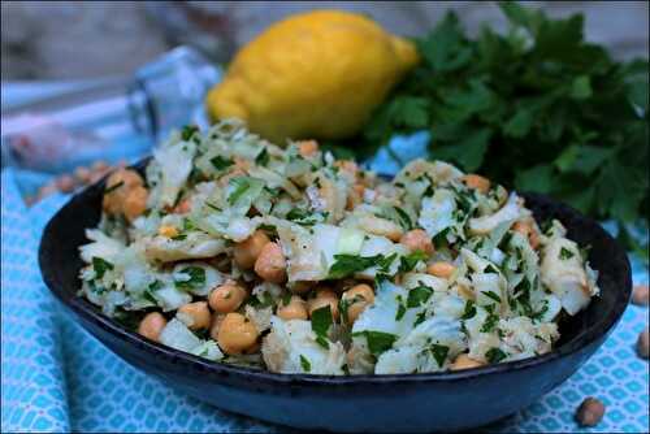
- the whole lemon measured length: 0.097 metres.
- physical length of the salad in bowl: 0.161 metres.
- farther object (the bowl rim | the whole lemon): The whole lemon.
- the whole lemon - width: 0.058 metres.
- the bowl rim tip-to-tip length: 0.167 metres.
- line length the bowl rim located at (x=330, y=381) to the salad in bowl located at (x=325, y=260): 0.044 metres.
